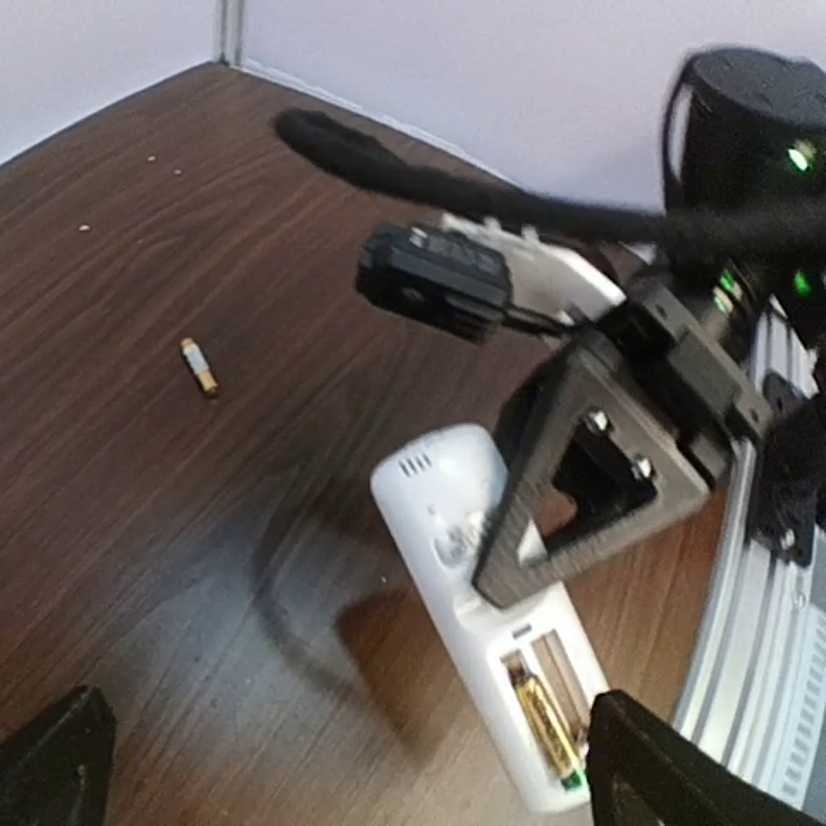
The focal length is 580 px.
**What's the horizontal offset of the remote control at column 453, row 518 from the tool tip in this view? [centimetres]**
Right by 3.2 centimetres

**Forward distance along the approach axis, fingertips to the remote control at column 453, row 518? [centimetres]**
~8.7 centimetres

